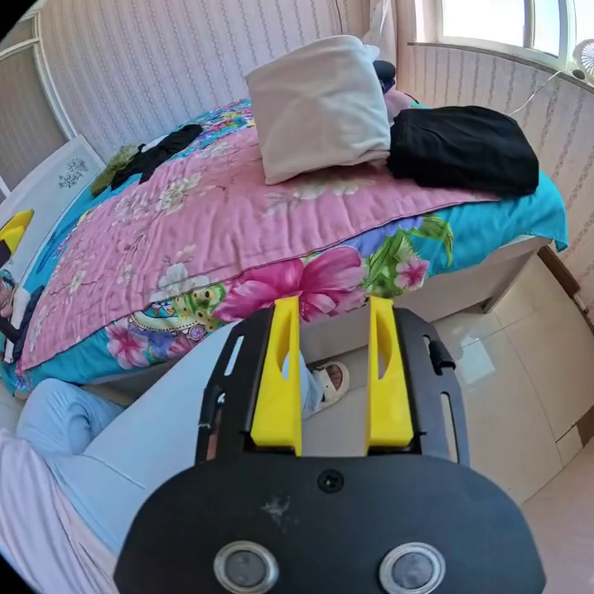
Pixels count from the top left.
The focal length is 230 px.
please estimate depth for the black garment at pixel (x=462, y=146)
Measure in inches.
13.6

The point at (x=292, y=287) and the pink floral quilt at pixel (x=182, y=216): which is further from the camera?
pink floral quilt at pixel (x=182, y=216)

